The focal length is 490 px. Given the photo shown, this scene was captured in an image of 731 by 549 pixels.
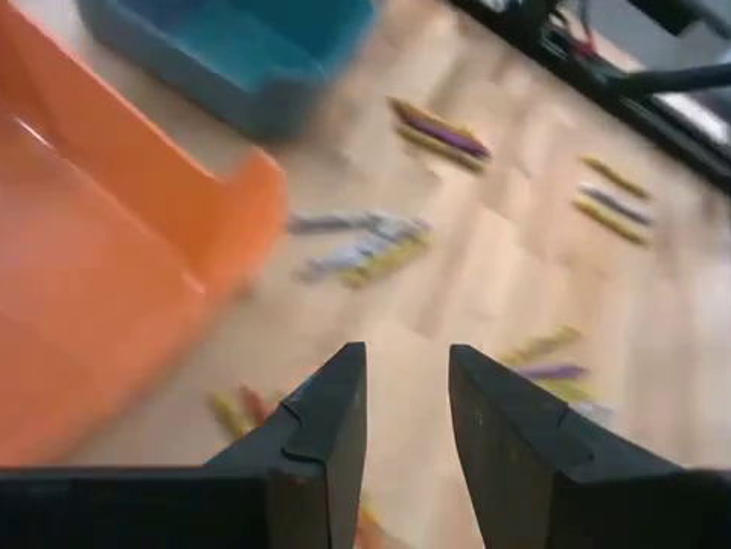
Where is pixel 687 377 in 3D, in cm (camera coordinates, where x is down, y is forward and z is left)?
(9.3, 44.1, -29.1)

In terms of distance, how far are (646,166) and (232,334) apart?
541 mm

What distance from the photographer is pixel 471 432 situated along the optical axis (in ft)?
0.29

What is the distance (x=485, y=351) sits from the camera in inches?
14.50

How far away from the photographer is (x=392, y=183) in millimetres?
415

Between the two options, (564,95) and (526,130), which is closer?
(526,130)

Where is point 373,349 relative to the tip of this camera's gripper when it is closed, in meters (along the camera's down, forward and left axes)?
(0.031, 0.223, 0.005)

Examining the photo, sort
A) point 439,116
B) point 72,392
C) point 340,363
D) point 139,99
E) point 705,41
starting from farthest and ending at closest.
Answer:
1. point 705,41
2. point 439,116
3. point 139,99
4. point 72,392
5. point 340,363

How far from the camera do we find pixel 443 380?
342mm

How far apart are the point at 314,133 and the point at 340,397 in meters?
0.36

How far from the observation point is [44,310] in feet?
0.86

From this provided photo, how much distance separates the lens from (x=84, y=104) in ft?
0.90

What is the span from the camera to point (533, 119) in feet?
1.80

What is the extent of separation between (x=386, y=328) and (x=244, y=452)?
0.28 metres

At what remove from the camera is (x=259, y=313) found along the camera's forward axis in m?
0.31

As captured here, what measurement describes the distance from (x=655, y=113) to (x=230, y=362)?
62.1cm

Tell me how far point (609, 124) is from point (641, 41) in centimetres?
35.2

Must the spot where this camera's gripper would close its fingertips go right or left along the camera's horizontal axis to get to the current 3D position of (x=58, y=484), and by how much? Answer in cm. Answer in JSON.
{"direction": "left", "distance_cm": 3.2}

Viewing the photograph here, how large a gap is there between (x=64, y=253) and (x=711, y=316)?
1.883 feet

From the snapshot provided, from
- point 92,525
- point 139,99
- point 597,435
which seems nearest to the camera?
point 92,525

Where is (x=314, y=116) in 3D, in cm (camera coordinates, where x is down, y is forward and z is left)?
(-13.3, 41.8, 4.3)

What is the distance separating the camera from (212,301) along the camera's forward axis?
0.985 feet

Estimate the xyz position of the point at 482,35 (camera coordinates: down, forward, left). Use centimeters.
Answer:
(-28.7, 59.4, -14.0)

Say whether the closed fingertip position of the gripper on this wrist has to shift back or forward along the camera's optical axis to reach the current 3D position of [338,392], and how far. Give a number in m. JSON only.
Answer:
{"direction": "back", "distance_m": 0.031}

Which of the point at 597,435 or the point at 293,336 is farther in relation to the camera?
the point at 293,336

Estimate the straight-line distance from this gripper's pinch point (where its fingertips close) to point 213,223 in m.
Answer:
0.20

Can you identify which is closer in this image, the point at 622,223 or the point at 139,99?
the point at 139,99
